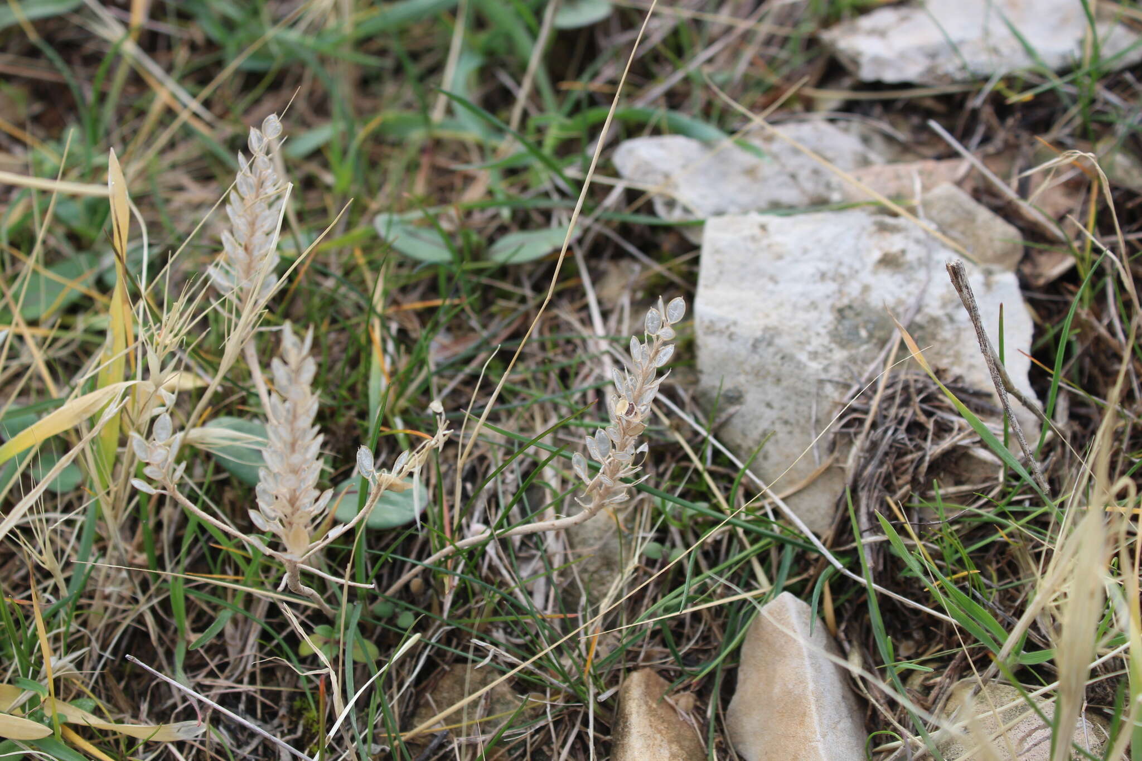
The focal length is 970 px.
From the lens, the small green leaf seen at 384,507 is about 30.4 cm away.
In the real scene, the small green leaf seen at 384,507 and the dried plant stem seen at 604,440 are separated by 9.8 cm, point to point.
From where the picture was taken, the spot at 830,626 is about 29.0 cm away.
